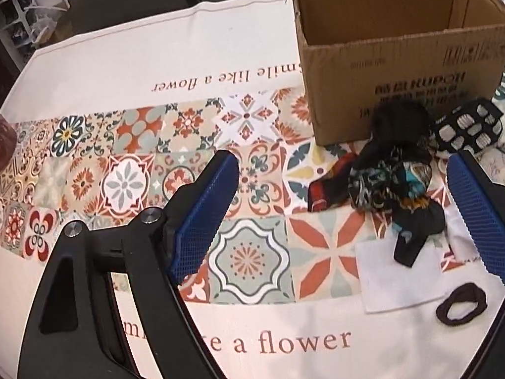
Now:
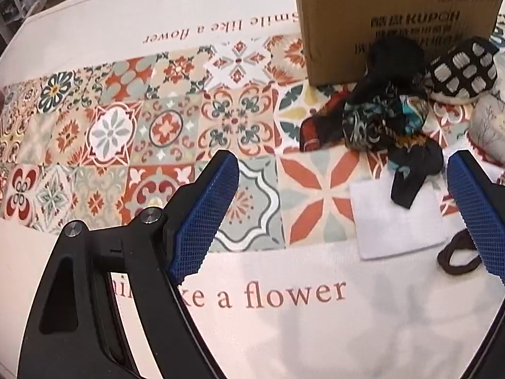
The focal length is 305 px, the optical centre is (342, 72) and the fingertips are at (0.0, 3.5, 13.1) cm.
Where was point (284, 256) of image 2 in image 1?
[294, 309]
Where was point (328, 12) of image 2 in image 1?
[331, 84]
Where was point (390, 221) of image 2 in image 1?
[393, 278]
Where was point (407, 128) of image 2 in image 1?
[410, 193]
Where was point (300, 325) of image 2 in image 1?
[309, 369]
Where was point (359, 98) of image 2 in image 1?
[364, 164]
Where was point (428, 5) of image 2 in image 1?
[433, 69]
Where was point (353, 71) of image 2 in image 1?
[359, 130]
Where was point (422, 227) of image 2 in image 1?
[423, 283]
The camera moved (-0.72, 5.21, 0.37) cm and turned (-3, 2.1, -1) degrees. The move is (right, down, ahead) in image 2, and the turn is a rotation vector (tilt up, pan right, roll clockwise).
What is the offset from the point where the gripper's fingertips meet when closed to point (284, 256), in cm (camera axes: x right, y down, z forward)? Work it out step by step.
In image 1: (294, 309)
Lens distortion: too large to triangulate
Estimated depth ~ 23.2 cm
Right of the camera ~ -5.2 cm
Down from the camera ~ 16.4 cm
From the fingertips = (right, down, depth) - fingertips = (-5.2, 16.4, 23.2) - (0.0, 3.5, 13.1) = (-5.2, 12.9, 10.1) cm
Would the fingertips close on that exact spot? no
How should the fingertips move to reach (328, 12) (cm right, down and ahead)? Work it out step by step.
In image 1: (331, 84)
Lens distortion: small
Without the rotation = (331, 84) rotated by (3, -2.1, 1) degrees = (320, 68)
Parallax in y = 68 - 12 = 56 px
Pixels from centre = 68 - 72 = -4 px
Depth = (focal length * move down - pixels from centre * move ahead) / parallax = (305 * 5.21 - (-4) * 0.37) / 56 = (1589.05 - (-1.48)) / 56 = 1590.53 / 56 = 28.4 cm
Right of the camera = (x - centre x) * depth / focal length = (328 - 342) * 28.4 / 305 = -1.3 cm
Down from the camera = (y - centre y) * depth / focal length = (12 - 72) * 28.4 / 305 = -5.6 cm
From the fingertips = (right, down, depth) - fingertips = (-1.3, -5.6, 28.4) - (0.0, 3.5, 13.1) = (-1.3, -9.1, 15.3) cm
Would the fingertips close on that exact spot? no
